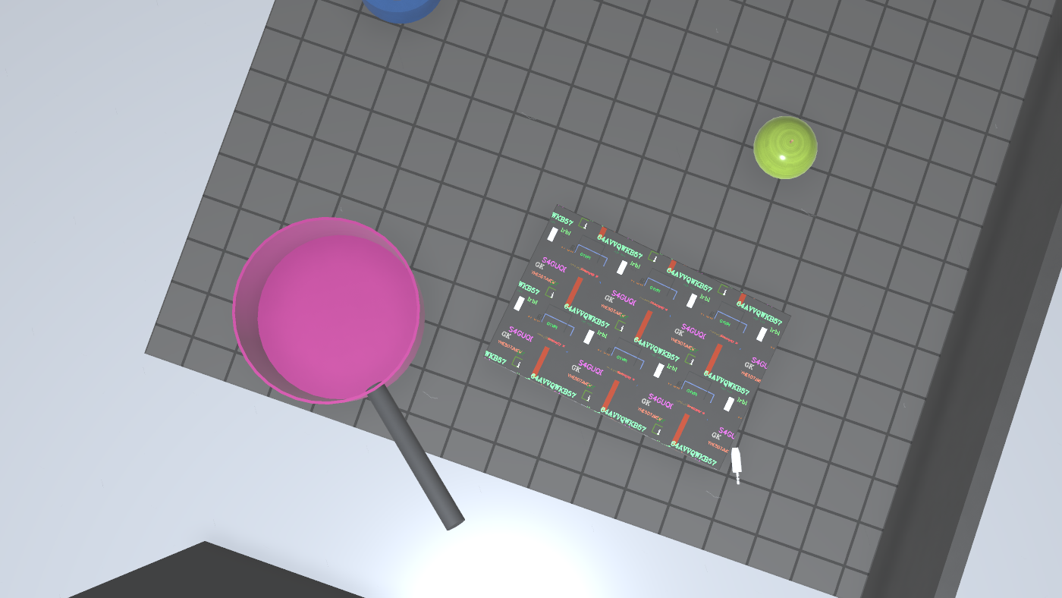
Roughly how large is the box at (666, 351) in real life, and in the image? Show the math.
Physical size: about 28.8 cm
Edges: (520, 281), (754, 393)
Apparent size = sqrt((754 - 520)^2 + (393 - 281)^2) = 259 px
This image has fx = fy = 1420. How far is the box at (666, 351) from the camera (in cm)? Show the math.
Depth = focal length * physical size / apparent size = 1420 * 28.8 / 259 = 157.9 cm
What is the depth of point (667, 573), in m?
2.41
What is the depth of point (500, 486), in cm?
242.5
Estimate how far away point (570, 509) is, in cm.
242.2
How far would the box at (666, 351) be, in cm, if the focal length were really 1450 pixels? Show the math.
Depth = focal length * physical size / apparent size = 1450 * 28.8 / 259 = 161.2 cm
